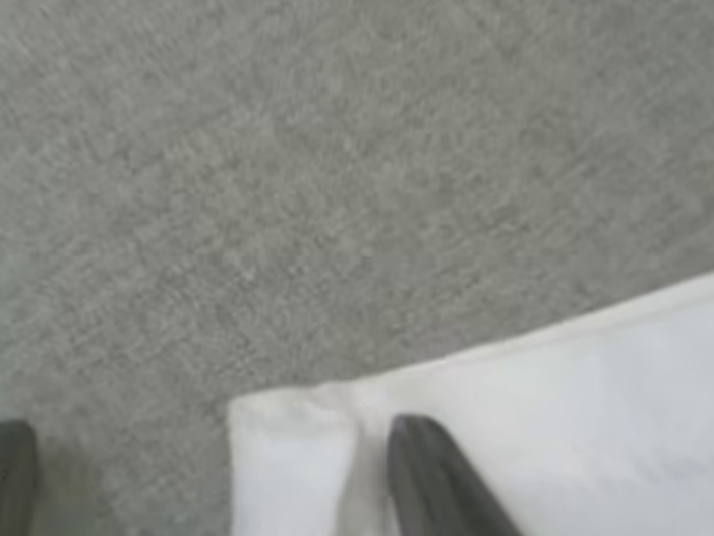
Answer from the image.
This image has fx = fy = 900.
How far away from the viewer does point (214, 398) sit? 4.2 inches.
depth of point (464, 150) 4.7 inches.
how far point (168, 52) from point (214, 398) 1.9 inches.
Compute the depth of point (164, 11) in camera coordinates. 5.0 inches.
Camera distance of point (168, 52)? 4.9 inches.
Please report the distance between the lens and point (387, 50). 4.9 inches.
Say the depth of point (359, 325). 4.3 inches.
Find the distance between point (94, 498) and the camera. 4.0 inches.
